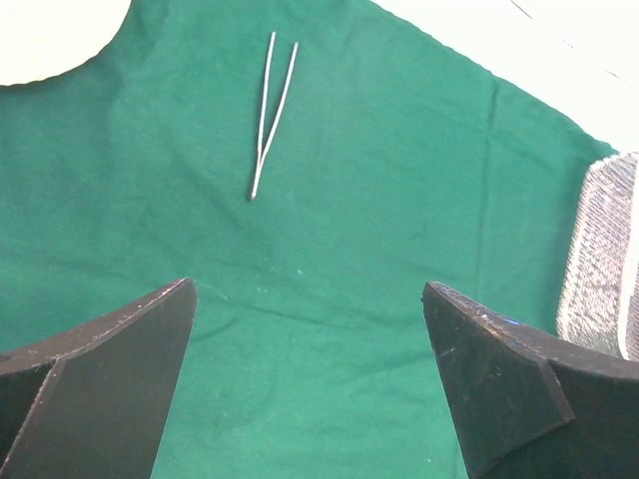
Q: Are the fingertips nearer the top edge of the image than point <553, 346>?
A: Yes.
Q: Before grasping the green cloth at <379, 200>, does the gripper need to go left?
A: No.
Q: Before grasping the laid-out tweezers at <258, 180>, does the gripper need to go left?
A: Yes.
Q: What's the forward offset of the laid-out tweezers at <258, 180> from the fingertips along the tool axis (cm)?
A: 13.8 centimeters.
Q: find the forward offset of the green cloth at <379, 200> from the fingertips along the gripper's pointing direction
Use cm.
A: 16.1 centimeters.
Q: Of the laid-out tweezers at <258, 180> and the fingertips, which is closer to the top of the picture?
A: The laid-out tweezers at <258, 180>.
